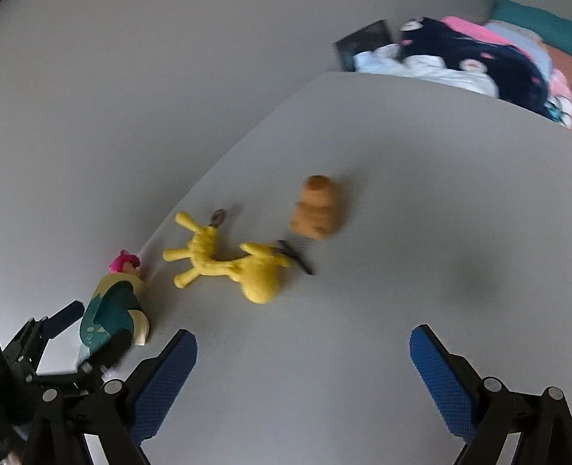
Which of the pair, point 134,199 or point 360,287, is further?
point 134,199

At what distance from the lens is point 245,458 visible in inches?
5.04

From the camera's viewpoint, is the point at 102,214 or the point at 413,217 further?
the point at 102,214

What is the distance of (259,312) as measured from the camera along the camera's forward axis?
0.188 m

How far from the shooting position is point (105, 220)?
26.7 cm

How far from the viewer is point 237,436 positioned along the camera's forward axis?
0.460 ft

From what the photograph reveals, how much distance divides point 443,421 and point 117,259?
339mm

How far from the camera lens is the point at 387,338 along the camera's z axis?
5.47 inches

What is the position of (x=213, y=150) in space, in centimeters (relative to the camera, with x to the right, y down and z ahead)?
(-9.6, -11.0, 33.1)

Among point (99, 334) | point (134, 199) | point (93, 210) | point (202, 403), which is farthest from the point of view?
point (134, 199)

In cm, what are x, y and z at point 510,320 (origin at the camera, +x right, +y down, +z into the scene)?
(13.2, 4.8, 10.6)

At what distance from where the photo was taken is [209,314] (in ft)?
0.681

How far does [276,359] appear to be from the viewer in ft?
0.532

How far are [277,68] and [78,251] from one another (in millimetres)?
360

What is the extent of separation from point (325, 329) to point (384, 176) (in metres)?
0.132

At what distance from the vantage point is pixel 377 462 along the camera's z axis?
0.322ft

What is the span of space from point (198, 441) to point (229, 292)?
128 millimetres

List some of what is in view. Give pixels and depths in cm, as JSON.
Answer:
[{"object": "brown toy", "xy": [314, 207], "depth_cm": 17.2}, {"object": "giraffe", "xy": [233, 263], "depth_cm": 19.6}]
